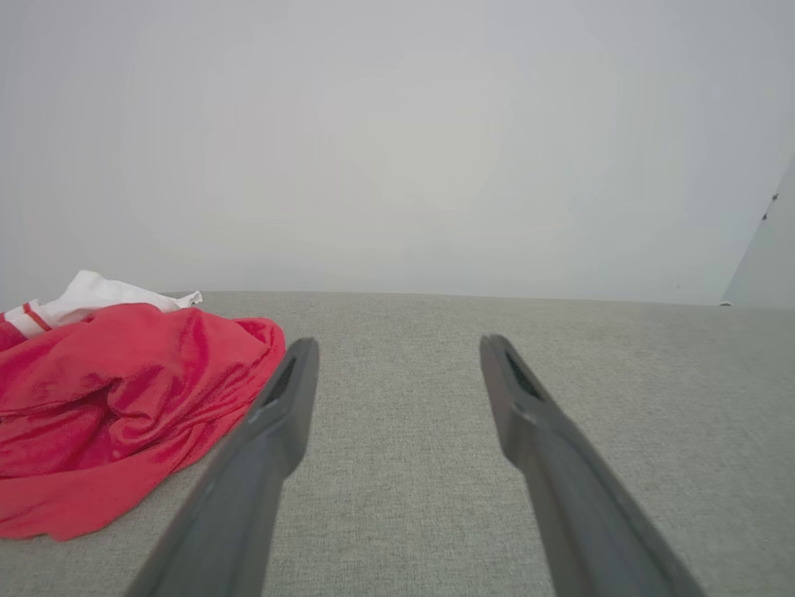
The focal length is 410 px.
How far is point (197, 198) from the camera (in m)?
0.564
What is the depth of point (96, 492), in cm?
21.7
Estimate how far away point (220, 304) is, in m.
0.446
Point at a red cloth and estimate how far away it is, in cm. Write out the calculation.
Pixel: (95, 403)
Opposite edges: (97, 312), (114, 518)
Size in pixels = sqrt((114 - 97)^2 + (518 - 312)^2) = 207 px
True size ≈ 11.8 cm
Depth = focal length * true size / size in pixels = 410 * 11.8 / 207 = 23.4 cm
